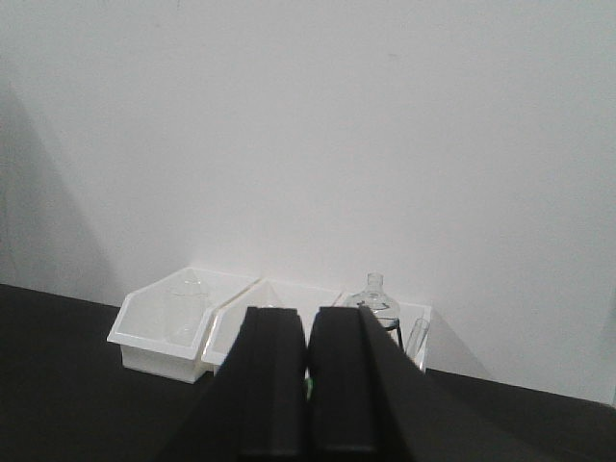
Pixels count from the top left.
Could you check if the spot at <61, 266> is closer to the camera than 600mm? nope
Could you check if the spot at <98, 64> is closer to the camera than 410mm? nope
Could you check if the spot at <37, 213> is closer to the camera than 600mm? nope
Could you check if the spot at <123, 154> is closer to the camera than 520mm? nope
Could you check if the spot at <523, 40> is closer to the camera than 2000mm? yep
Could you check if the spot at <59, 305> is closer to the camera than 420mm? nope
